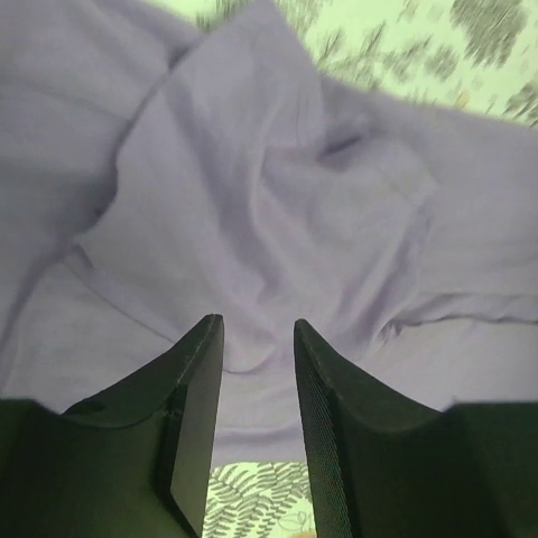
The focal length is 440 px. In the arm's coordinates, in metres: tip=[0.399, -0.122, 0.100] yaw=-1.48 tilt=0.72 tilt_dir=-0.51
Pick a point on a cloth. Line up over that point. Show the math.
Cloth: pixel (131, 174)
Going straight down, the gripper lands at: (185, 265)
Offset right in the image ≈ -0.022 m
Offset up in the image ≈ 0.045 m
Image right, in the arm's axes = (cos(yaw), sin(yaw)) = (cos(-1.48), sin(-1.48)) = (0.091, -0.996)
Image up, in the arm's axes = (-sin(yaw), cos(yaw)) = (0.996, 0.091)
Move = offset right × image right + offset up × image up = -0.022 × (0.091, -0.996) + 0.045 × (0.996, 0.091) = (0.043, 0.026) m
Goal = tip + move = (0.399, -0.122) + (0.043, 0.026) = (0.442, -0.096) m
Length of the move = √(0.043² + 0.026²) = 0.050 m
Already lined up (within 0.02 m)? 0.050 ≥ 0.02, so no
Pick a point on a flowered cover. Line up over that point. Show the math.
Flowered cover: pixel (532, 62)
Going straight down, the gripper lands at: (185, 265)
Offset right in the image ≈ 0.230 m
Offset up in the image ≈ 0.108 m
Image right, in the arm's axes = (cos(yaw), sin(yaw)) = (cos(-1.48), sin(-1.48)) = (0.091, -0.996)
Image up, in the arm's axes = (-sin(yaw), cos(yaw)) = (0.996, 0.091)
Move = offset right × image right + offset up × image up = 0.230 × (0.091, -0.996) + 0.108 × (0.996, 0.091) = (0.128, -0.219) m
Goal = tip + move = (0.399, -0.122) + (0.128, -0.219) = (0.527, -0.341) m
Length of the move = √(0.128² + (-0.219)²) = 0.254 m
Already lined up (within 0.02 m)? 0.254 ≥ 0.02, so no
